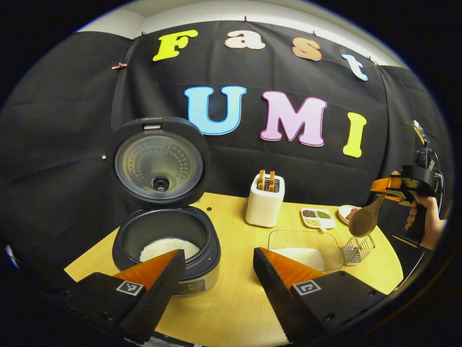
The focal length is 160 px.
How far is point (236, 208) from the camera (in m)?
0.690
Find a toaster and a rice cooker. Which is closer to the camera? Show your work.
Toaster: pixel (264, 205), depth ≈ 51.8 cm
Rice cooker: pixel (165, 245), depth ≈ 37.4 cm
Comparison: 37.4 < 51.8
Answer: rice cooker
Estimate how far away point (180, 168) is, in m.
0.347
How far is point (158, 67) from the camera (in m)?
0.663
